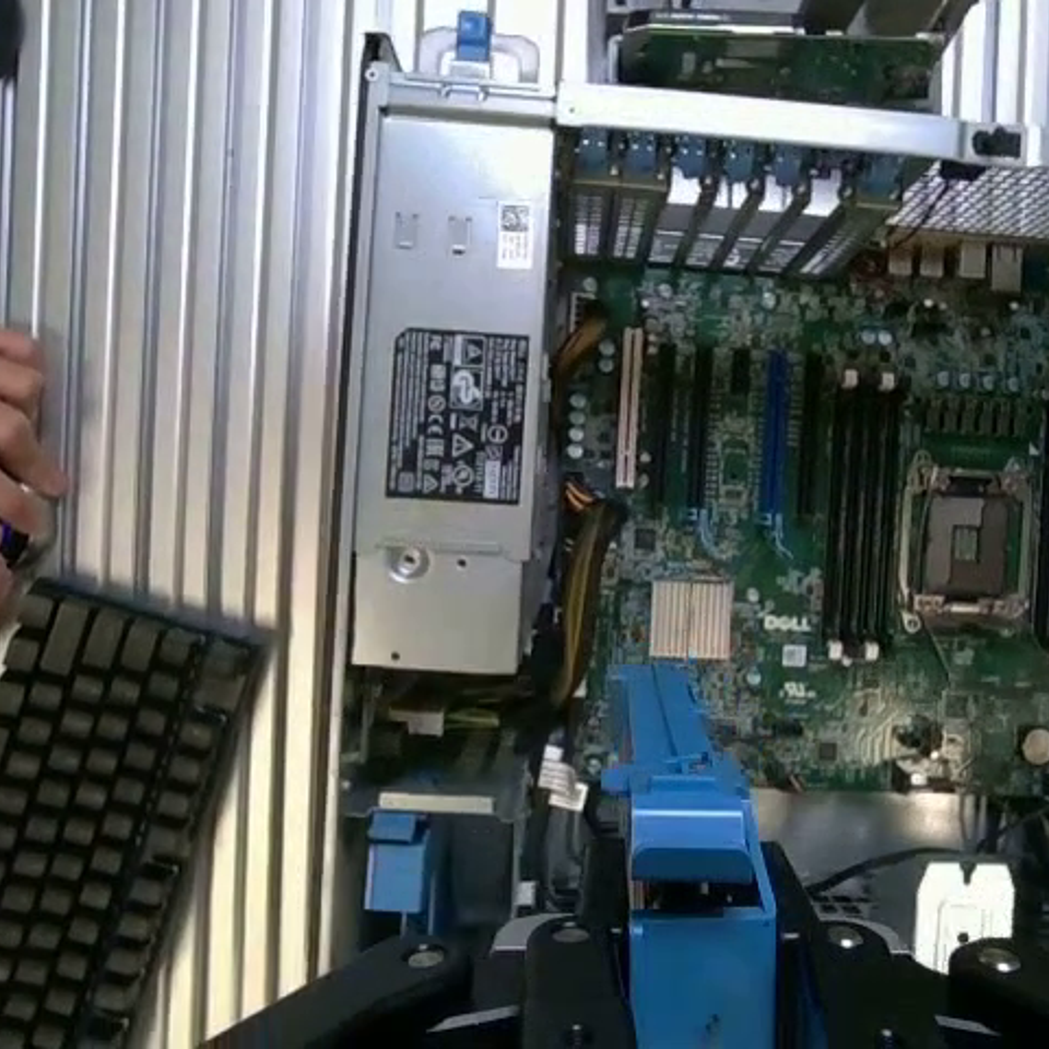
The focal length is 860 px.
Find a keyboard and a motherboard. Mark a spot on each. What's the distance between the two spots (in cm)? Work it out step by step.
Keyboard: at (60, 809), depth ≈ 45.4 cm
Motherboard: at (859, 545), depth ≈ 48.5 cm
Difference in the image plane ≈ 45.6 cm
Depth difference = 48.5 − 45.4 = 3.1 cm
Straight-line distance = √(difference in the image plane² + depth difference²) = √(45.6² + 3.1²) = 45.7 cm
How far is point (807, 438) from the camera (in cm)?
48.1
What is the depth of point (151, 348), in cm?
48.6
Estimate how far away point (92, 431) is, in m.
0.480
